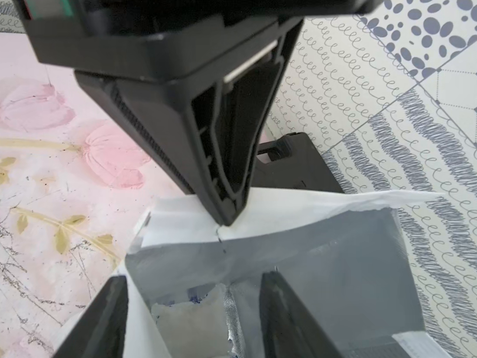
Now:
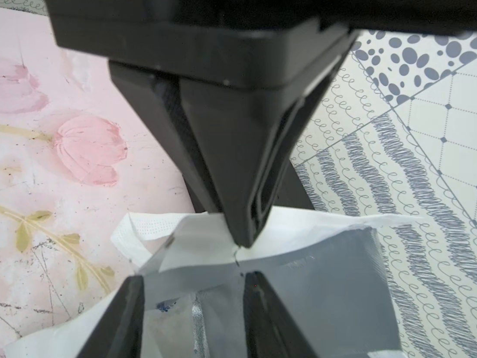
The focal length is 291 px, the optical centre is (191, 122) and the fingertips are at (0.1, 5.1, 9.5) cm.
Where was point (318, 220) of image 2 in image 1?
[308, 199]
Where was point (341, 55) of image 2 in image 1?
[279, 41]
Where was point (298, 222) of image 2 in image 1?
[285, 201]
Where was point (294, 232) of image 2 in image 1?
[283, 211]
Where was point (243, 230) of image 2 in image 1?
[215, 208]
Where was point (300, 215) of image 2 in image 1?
[287, 195]
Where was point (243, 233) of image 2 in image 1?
[216, 211]
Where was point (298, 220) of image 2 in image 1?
[286, 200]
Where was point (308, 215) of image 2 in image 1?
[296, 194]
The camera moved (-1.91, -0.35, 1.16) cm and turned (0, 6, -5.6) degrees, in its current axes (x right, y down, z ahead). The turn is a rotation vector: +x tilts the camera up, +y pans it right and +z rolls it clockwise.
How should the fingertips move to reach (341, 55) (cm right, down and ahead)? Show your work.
Match in image 1: (279, 41)
Lens distortion: small
With the camera's turn undone = (279, 41) rotated by (0, -6, 5.6) degrees = (254, 50)
Shift in x = 254 - 341 = -87 px
Pixels from centre = 254 - 191 = 63 px
Depth = (focal length * move right - pixels from centre * move ahead) / shift = (291 * (-1.91) - 63 * 1.16) / (-87) = (-555.81 - 73.08) / (-87) = -628.89 / (-87) = 7.2 cm
Right of the camera ≈ 3.7 cm
Down from the camera ≈ -1.5 cm
From the fingertips = (right, down, depth) - fingertips = (3.7, -1.5, 7.2) - (0.1, 5.1, 9.5) = (3.6, -6.6, -2.3) cm
Between the fingers? no
